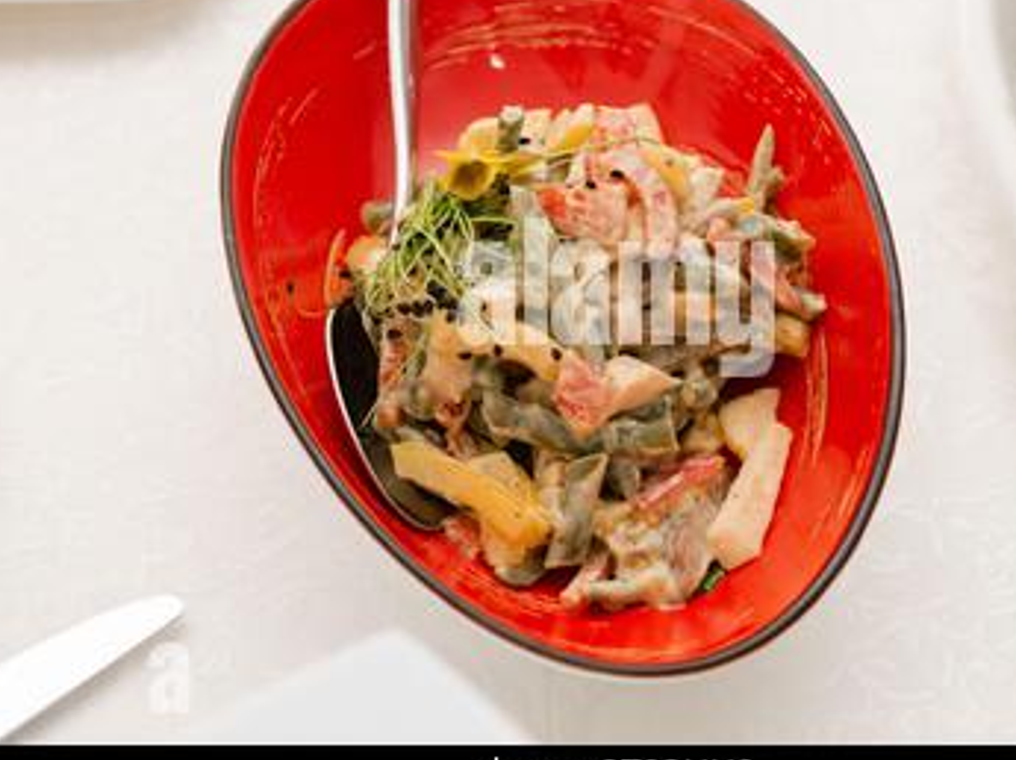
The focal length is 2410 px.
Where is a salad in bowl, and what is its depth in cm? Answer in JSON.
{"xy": [587, 352], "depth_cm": 64.4}
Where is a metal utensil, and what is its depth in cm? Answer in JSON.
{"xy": [346, 316], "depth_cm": 67.1}
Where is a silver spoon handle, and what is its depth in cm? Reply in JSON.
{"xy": [404, 36], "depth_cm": 71.2}
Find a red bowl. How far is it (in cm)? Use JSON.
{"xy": [566, 63], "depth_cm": 74.4}
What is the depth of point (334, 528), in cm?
68.1
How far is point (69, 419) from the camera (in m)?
0.70
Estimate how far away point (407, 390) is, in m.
0.65
